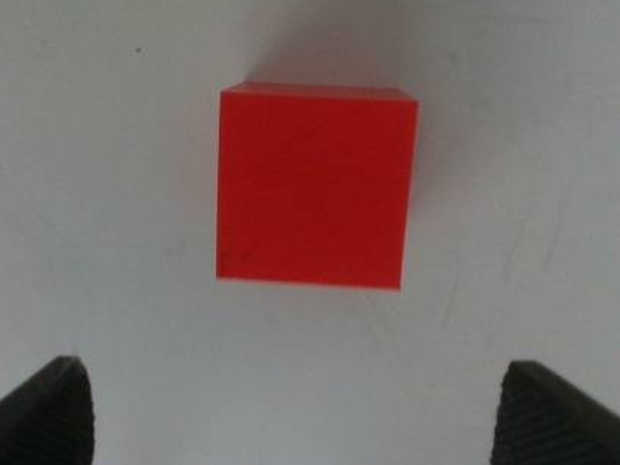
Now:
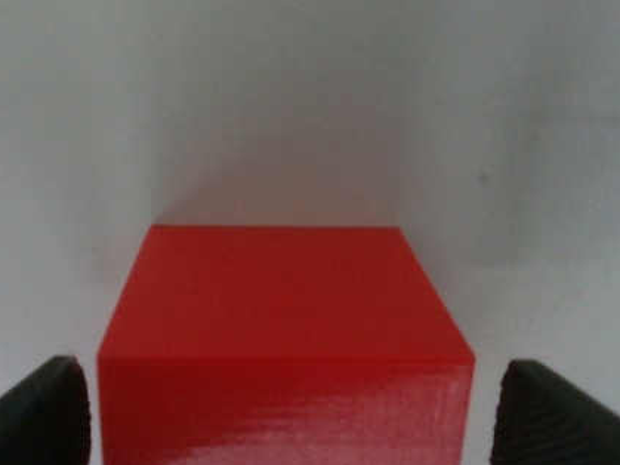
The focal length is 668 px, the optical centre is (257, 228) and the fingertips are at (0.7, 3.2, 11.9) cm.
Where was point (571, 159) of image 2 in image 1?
[508, 45]
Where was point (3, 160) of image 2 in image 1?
[161, 36]
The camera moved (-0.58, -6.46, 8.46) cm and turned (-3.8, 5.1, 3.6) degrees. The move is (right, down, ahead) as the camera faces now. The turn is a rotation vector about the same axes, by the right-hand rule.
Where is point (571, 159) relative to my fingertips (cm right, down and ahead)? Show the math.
Same point in image 1: (508, 45)
Lens distortion: small
With the camera's turn undone = (508, 45) rotated by (3.8, -5.1, -3.6) degrees = (434, -11)
Disparity in y = -11 − 159 = -170 px
Pixels from centre = -11 − 228 = -239 px
Depth = (focal length × move down − pixels from centre × move ahead) / disparity = (668 × (-6.46) − (-239) × 8.46) / (-170) = (-4315.28 − (-2021.94)) / (-170) = -2293.34 / (-170) = 13.5 cm
Right of the camera = (x − centre x) × depth / focal length = (571 − 257) × 13.5 / 668 = 6.3 cm
Down from the camera = (y − centre y) × depth / focal length = (159 − 228) × 13.5 / 668 = -1.4 cm
From the fingertips = (right, down, depth) − fingertips = (6.3, -1.4, 13.5) − (0.7, 3.2, 11.9) = (5.6, -4.6, 1.6) cm
Between the fingers? no
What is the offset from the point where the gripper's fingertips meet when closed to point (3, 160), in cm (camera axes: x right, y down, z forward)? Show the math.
Same point in image 1: (161, 36)
Lens distortion: small
With the camera's turn undone = (161, 36) rotated by (3.8, -5.1, -3.6) degrees = (83, -8)
Disparity in y = -8 − 160 = -168 px
Pixels from centre = -8 − 228 = -236 px
Depth = (focal length × move down − pixels from centre × move ahead) / disparity = (668 × (-6.46) − (-236) × 8.46) / (-168) = (-4315.28 − (-1996.56)) / (-168) = -2318.72 / (-168) = 13.8 cm
Right of the camera = (x − centre x) × depth / focal length = (3 − 257) × 13.8 / 668 = -5.2 cm
Down from the camera = (y − centre y) × depth / focal length = (160 − 228) × 13.8 / 668 = -1.4 cm
From the fingertips = (right, down, depth) − fingertips = (-5.2, -1.4, 13.8) − (0.7, 3.2, 11.9) = (-5.9, -4.6, 1.9) cm
Between the fingers? no
